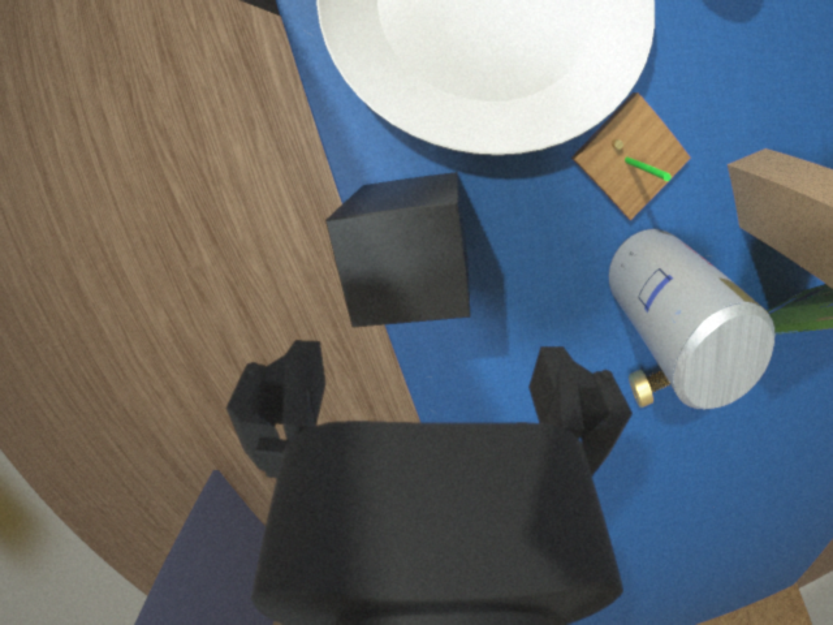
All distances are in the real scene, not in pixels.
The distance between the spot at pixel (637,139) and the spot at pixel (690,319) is 125mm.
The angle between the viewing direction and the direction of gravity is 29 deg.
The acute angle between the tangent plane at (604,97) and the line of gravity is 48 deg.
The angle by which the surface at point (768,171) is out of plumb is 0 deg.
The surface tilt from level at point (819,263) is 90 deg.
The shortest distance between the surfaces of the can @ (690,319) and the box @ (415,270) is 103mm.
